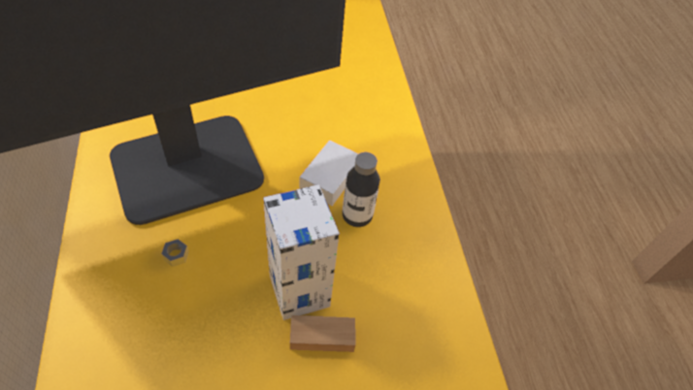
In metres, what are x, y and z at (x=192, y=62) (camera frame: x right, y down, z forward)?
(-0.204, -0.176, 0.710)

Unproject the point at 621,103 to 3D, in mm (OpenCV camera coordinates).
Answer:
(1008, -337, 2042)

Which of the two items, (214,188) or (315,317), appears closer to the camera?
(315,317)

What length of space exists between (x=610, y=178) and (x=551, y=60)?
58.6cm

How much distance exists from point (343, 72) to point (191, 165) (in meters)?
0.351

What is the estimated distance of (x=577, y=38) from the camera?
2261 mm

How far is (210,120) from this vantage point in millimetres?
918

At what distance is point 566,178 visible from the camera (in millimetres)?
1805

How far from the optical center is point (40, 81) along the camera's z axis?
635mm

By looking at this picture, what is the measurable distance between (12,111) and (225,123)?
1.111 ft

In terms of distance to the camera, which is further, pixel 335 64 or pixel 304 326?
pixel 335 64

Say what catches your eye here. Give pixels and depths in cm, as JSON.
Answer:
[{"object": "box", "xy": [329, 171], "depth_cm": 84.3}, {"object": "monitor", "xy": [115, 52], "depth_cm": 64.9}, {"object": "block", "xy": [322, 334], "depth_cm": 69.4}, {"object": "bottle", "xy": [361, 190], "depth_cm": 75.1}]

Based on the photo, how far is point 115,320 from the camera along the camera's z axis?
0.706 m

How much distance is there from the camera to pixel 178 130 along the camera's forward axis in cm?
80.4

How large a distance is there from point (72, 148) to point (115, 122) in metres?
0.842

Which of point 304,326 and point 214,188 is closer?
point 304,326

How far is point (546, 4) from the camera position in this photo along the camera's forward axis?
2.391m

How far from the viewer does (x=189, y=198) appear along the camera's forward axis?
81.9cm
